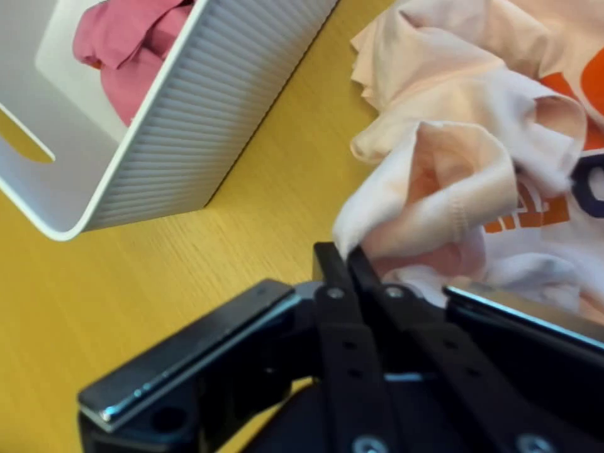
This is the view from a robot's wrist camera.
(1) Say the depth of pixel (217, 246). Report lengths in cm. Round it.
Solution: 42
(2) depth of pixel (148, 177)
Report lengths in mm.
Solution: 297
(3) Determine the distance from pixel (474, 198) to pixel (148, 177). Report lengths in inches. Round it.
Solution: 8
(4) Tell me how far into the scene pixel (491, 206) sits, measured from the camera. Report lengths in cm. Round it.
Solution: 17
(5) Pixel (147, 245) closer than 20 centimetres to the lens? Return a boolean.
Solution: False
